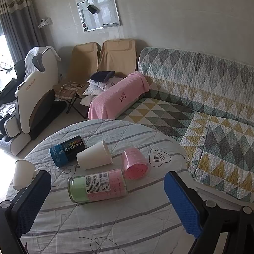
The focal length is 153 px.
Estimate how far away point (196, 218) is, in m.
0.062
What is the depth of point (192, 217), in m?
0.066
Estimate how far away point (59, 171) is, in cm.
44.8
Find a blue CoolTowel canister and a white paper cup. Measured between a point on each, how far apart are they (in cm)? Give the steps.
Blue CoolTowel canister: pixel (68, 151), depth ~ 44.0 cm
White paper cup: pixel (95, 158), depth ~ 40.5 cm
Gap in the image plane ~ 8.4 cm
Depth gap = 44.0 - 40.5 = 3.5 cm
Total distance = sqrt(gap in the image plane**2 + depth gap**2) = sqrt(8.4**2 + 3.5**2) = 9.1 cm
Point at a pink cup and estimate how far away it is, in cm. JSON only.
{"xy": [135, 164], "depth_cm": 34.7}
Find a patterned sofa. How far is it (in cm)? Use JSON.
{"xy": [219, 116], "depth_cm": 95.5}
